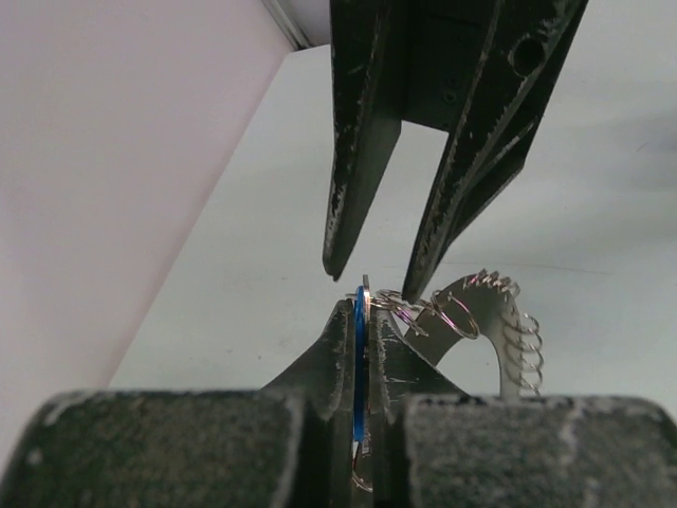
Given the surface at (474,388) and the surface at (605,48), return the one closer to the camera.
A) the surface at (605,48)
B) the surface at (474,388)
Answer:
B)
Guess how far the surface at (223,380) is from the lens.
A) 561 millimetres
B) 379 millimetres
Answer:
A)
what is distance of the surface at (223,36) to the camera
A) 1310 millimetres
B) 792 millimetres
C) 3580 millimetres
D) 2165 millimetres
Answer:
B)
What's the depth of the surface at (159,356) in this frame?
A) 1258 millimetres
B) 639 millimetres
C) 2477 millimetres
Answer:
B)
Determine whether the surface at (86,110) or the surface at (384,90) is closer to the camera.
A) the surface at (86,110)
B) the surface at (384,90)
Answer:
B)
